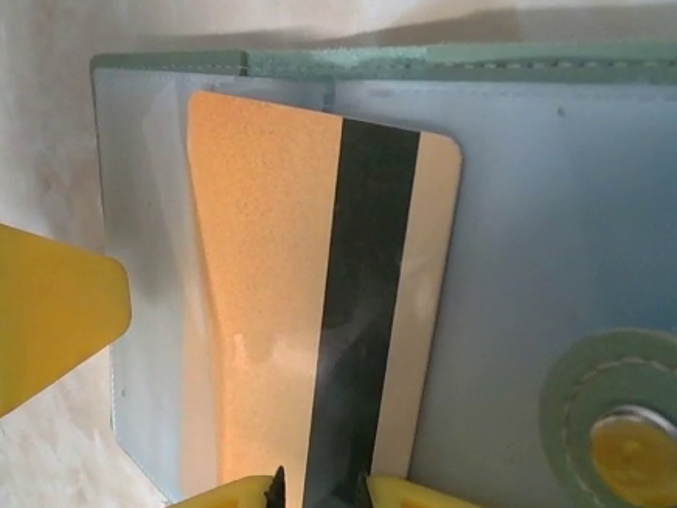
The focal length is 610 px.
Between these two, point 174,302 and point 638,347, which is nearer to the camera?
point 638,347

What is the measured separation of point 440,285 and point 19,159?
0.600 feet

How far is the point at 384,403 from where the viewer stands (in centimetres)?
8.6

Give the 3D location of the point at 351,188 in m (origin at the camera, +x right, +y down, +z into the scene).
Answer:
(0.002, -0.009, 0.085)

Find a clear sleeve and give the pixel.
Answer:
(143, 285)

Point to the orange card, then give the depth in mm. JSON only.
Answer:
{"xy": [270, 300], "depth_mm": 98}

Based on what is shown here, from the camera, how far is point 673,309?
0.062 m

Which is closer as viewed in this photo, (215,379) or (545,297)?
(545,297)

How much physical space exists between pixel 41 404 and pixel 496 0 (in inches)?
8.50

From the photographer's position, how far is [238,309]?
105mm

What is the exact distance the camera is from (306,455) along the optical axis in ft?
0.317

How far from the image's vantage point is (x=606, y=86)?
65 millimetres

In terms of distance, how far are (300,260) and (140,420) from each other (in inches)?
3.22

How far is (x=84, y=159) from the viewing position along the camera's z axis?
0.569 feet

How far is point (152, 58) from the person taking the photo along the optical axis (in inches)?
5.48

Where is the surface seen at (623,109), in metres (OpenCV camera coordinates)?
(0.029, -0.015, 0.064)

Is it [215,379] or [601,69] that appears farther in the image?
[215,379]

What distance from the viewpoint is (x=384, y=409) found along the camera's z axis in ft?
0.282
